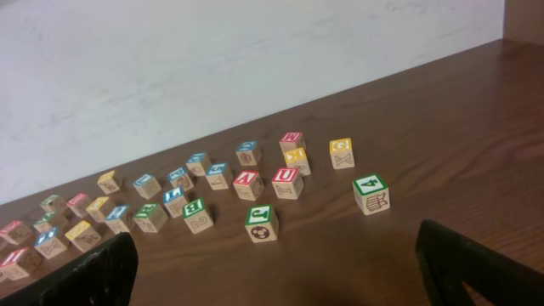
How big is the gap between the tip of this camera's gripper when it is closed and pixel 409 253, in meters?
0.218

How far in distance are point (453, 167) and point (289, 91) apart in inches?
14.24

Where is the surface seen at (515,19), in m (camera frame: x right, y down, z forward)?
(0.493, -0.265, 0.548)

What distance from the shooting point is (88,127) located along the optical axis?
0.599 m

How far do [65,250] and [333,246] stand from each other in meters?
0.413

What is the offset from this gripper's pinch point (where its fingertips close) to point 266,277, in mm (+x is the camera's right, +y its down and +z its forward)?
(-3, 95, 188)

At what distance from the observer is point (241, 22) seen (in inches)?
20.90

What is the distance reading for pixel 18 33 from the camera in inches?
19.82

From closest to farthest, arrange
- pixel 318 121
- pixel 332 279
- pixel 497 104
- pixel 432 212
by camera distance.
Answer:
pixel 332 279 → pixel 432 212 → pixel 497 104 → pixel 318 121

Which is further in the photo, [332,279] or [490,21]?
[490,21]

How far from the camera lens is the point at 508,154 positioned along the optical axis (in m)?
0.321

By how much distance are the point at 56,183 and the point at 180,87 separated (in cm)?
39.4

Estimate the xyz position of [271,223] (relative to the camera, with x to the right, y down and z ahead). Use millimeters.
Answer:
(3, 81, 311)

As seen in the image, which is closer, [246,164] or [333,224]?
[333,224]

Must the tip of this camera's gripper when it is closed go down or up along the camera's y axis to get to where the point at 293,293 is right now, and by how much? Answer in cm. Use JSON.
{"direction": "down", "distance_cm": 10.0}

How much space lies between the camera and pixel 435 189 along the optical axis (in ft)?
1.020

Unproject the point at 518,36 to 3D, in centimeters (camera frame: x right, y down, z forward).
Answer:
(50.6, -23.3, 55.6)

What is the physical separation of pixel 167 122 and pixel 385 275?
523mm

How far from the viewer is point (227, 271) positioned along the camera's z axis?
0.303 meters

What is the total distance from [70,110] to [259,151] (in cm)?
42.5

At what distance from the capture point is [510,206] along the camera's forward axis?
0.266m

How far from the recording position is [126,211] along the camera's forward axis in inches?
16.34

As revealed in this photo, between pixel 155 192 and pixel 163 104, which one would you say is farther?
pixel 163 104

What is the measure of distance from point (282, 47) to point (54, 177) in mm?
608

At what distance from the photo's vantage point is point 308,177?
398mm

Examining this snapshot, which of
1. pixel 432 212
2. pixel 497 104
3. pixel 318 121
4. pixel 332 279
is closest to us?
pixel 332 279

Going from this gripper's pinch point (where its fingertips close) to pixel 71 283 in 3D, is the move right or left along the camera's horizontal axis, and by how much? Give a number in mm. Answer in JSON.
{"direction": "left", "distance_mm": 47}
